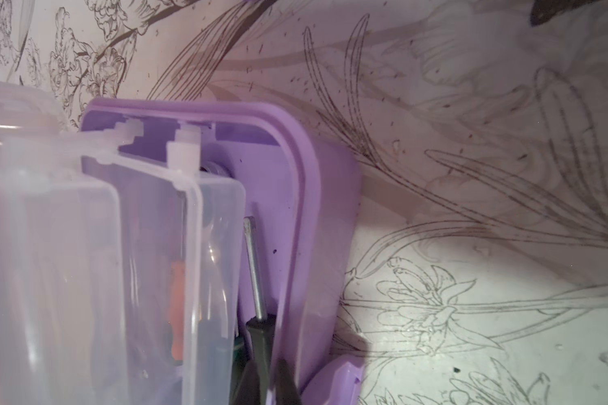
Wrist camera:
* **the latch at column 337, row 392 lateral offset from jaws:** Right: 0.038 metres
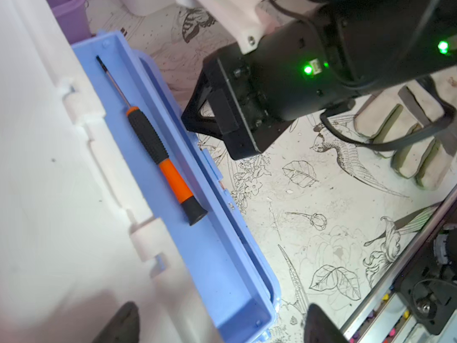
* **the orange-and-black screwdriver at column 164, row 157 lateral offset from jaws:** Left: 0.052 metres
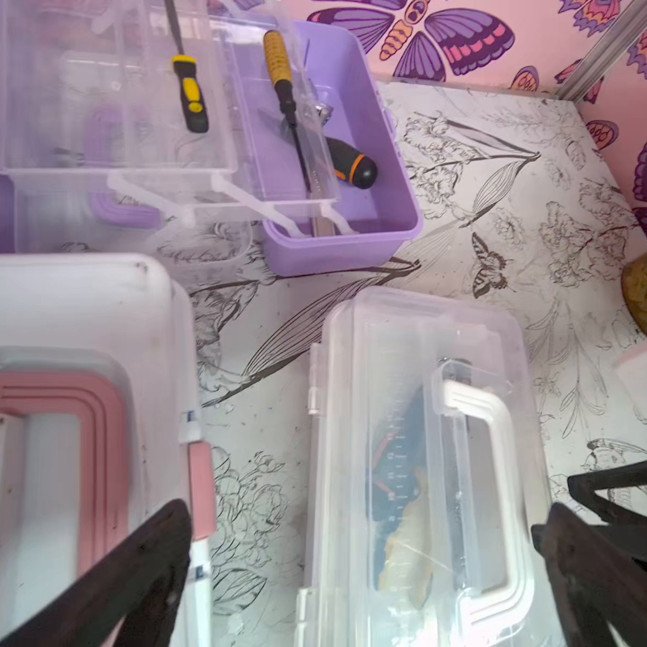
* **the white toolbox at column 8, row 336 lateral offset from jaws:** Left: 0.167 metres
